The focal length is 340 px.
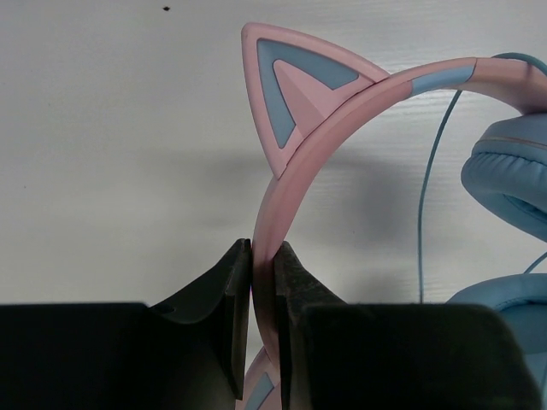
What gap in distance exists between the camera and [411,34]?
0.258 metres

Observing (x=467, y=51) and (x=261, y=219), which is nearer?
(x=261, y=219)

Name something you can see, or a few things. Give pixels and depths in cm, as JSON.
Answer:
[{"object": "cat ear", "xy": [286, 77], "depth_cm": 11.7}, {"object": "pink headband", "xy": [286, 171], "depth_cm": 12.1}]

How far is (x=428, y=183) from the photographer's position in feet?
0.896

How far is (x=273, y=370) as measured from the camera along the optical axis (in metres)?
0.144

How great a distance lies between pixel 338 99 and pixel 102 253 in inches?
9.58

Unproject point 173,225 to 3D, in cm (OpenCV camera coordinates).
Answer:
(-8.5, 1.3, 27.6)

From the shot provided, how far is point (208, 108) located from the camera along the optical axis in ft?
0.865

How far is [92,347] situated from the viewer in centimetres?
3.1

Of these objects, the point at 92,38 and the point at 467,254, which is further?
the point at 467,254

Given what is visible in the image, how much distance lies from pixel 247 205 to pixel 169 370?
22.8cm

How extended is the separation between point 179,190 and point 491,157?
215 mm

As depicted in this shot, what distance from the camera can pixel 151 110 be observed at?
263mm

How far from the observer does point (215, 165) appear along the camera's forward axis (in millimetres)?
270

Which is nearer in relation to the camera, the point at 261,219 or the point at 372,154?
the point at 261,219

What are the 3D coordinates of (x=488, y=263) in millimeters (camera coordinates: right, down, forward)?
(182, 46, 283)

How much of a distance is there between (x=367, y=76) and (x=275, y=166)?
0.149 feet

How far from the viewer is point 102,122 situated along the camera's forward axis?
0.264m
